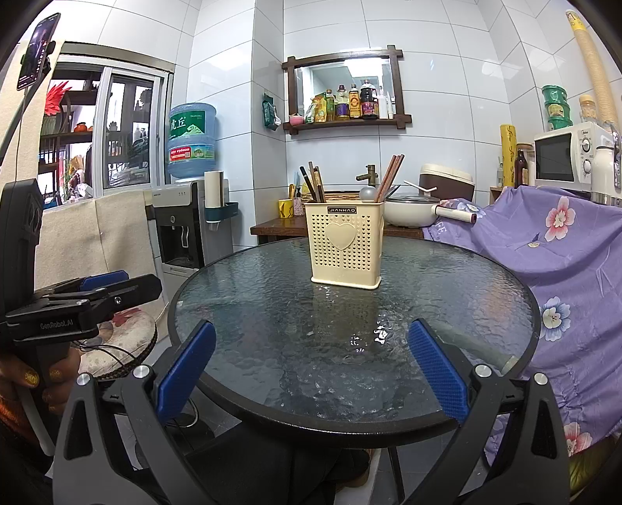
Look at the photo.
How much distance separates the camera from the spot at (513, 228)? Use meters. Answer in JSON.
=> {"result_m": 0.70}
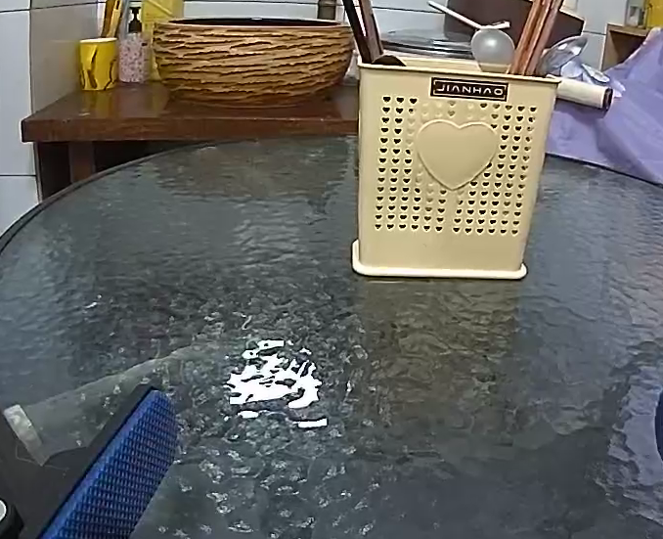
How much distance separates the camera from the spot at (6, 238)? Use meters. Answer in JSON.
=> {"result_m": 0.49}
